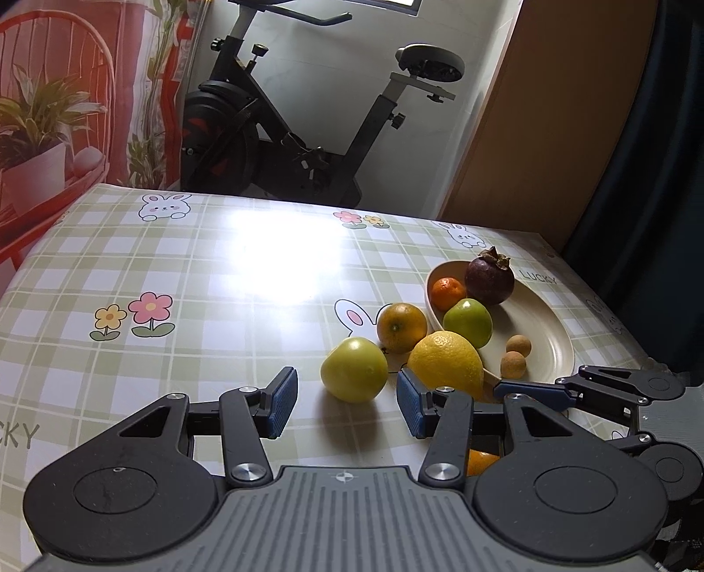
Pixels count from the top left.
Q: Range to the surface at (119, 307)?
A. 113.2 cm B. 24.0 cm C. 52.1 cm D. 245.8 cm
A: B.
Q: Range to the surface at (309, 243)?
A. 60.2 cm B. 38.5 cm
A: B.
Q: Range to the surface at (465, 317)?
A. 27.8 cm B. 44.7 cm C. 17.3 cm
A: A.
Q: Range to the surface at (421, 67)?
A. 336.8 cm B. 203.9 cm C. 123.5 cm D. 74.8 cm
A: D.
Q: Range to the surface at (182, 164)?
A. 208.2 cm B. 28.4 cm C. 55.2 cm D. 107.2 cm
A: D.
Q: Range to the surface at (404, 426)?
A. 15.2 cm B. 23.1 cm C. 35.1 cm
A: B.
